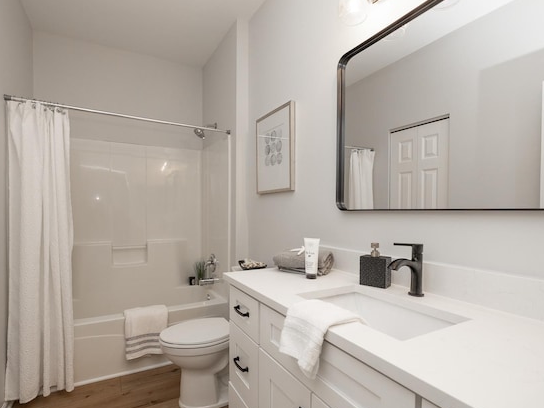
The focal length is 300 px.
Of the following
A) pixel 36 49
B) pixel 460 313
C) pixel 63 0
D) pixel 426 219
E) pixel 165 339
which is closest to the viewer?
pixel 460 313

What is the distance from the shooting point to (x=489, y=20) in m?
0.92

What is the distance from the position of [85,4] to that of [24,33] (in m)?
0.52

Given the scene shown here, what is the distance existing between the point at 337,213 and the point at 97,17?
2.34 m

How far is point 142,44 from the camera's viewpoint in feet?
8.57

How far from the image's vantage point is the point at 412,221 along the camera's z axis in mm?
1121

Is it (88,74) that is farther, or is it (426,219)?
(88,74)

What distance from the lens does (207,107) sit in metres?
2.95

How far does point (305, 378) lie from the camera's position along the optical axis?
833 millimetres

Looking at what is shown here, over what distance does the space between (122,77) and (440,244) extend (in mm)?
2921

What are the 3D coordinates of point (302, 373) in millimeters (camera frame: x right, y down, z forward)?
(85, 479, 847)

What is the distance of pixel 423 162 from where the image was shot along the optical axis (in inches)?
42.9

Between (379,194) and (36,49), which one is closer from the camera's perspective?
(379,194)

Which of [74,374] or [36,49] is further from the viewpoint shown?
[36,49]

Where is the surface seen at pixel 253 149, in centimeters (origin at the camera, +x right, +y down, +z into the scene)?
(-14, -40, 220)

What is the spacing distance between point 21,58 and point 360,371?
2781mm

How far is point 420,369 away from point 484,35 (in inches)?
38.1

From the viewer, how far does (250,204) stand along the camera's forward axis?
7.42ft

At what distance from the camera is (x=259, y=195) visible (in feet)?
6.96

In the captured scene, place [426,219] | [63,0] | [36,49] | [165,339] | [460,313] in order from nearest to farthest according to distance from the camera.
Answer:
1. [460,313]
2. [426,219]
3. [165,339]
4. [63,0]
5. [36,49]

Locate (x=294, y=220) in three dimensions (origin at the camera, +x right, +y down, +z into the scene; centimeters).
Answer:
(13, 10, 175)

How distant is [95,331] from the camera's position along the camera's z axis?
1989 mm

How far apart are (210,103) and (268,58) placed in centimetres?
105
